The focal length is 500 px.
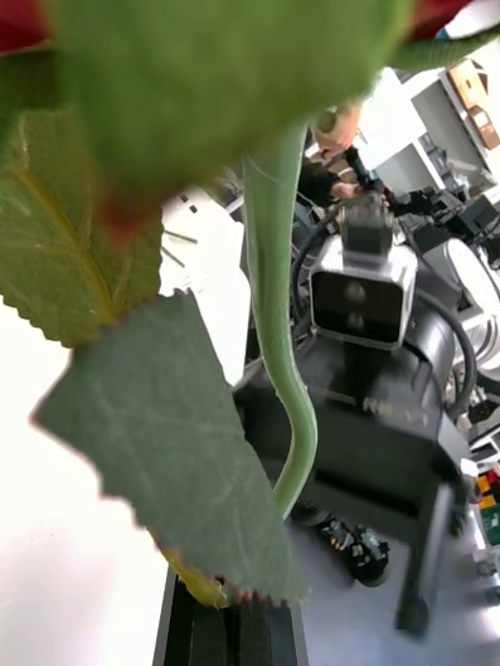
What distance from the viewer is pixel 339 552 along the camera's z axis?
239.8 centimetres

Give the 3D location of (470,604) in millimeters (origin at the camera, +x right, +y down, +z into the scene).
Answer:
(1579, 1952, 3667)

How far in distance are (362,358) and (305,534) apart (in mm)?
2204

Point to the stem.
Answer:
(278,320)

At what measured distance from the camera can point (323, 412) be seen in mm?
215

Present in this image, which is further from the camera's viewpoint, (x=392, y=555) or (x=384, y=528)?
(x=392, y=555)

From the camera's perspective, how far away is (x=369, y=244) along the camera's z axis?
8.14 inches

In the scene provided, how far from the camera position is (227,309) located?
91.0 cm

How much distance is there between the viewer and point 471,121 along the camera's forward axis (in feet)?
12.83

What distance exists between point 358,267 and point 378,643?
2.61m

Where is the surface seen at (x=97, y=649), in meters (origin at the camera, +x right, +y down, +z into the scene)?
(-0.122, 0.254, 0.402)

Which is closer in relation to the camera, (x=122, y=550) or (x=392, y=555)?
(x=122, y=550)

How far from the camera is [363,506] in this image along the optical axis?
220 millimetres

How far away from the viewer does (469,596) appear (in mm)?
3735

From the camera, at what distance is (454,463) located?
0.20 metres

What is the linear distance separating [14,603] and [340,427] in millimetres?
303

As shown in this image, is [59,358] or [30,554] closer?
[30,554]

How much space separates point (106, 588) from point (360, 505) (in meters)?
0.31
